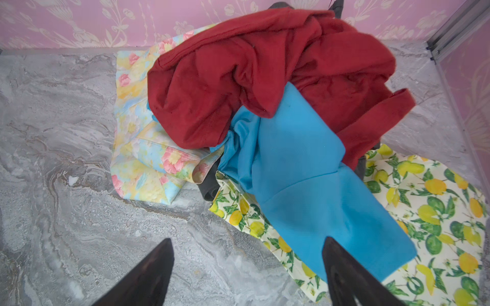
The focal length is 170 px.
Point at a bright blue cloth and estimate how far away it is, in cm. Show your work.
Position in the image: (283, 155)
Endpoints: (274, 227), (346, 166)
Size in pixels = sqrt((346 - 274)^2 + (227 - 166)^2) = 94 px
Physical size ≈ 9.8 cm
Depth = focal length * physical size / size in pixels = 170 * 9.8 / 94 = 17.7 cm
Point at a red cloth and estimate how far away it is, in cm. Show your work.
Position in the image: (232, 67)
Endpoints: (153, 67), (412, 98)
Size in pixels = sqrt((412 - 153)^2 + (98 - 67)^2) = 261 px
Physical size ≈ 29.5 cm
Depth = focal length * physical size / size in pixels = 170 * 29.5 / 261 = 19.2 cm
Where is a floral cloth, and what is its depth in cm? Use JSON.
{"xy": [434, 204], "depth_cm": 23.8}
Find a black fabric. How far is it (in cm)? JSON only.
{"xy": [210, 186], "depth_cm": 26.3}
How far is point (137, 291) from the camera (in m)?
0.066
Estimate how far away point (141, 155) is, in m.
0.277
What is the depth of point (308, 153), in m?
0.172
